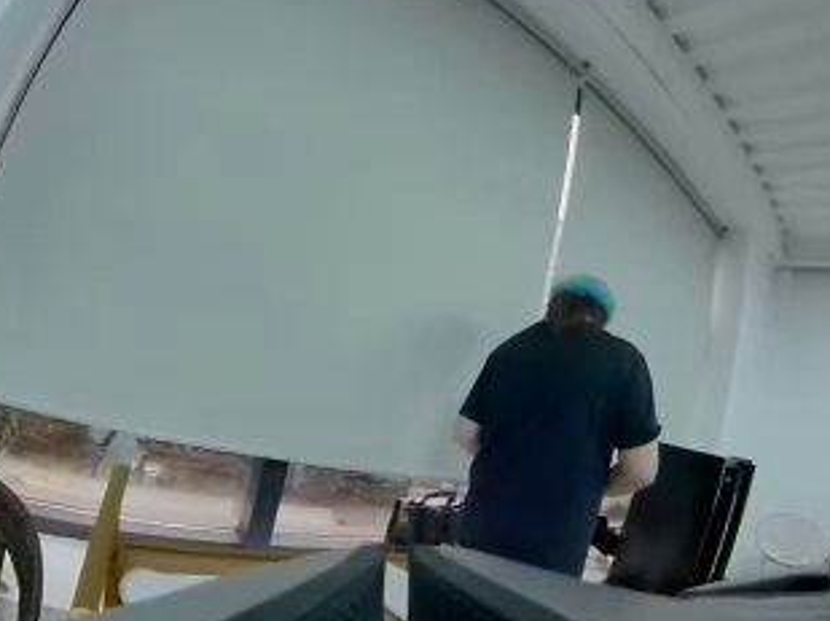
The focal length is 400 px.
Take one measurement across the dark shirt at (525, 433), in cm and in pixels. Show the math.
Physical span ≈ 40.9 cm
Opposite edges: (465, 403), (609, 475)
Apparent span = √((609 - 465)² + (475 - 403)²) = 161 px
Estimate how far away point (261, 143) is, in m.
0.97
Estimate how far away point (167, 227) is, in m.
0.88
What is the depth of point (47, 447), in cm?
97.4
